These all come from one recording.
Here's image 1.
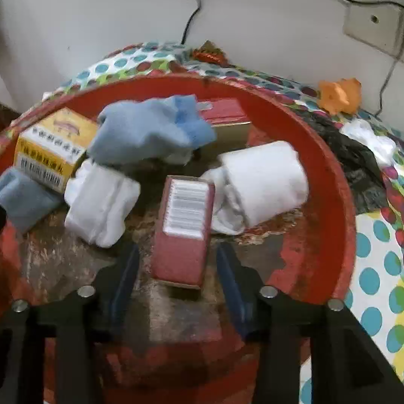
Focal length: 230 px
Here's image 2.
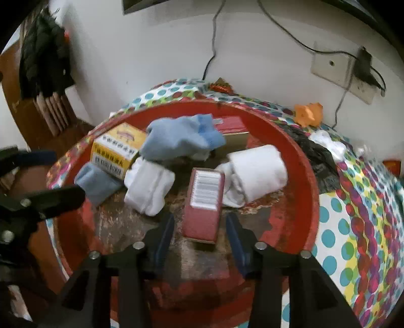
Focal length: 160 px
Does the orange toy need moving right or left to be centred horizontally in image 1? left
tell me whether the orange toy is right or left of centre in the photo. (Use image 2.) right
